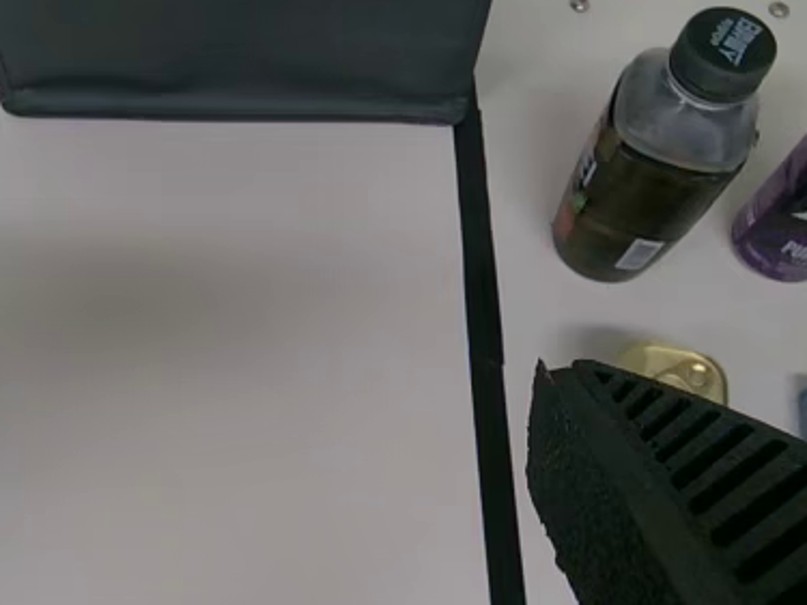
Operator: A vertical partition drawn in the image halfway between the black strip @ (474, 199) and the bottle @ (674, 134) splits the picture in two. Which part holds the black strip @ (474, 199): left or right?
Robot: left
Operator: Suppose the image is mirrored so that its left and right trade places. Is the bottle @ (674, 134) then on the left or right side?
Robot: left
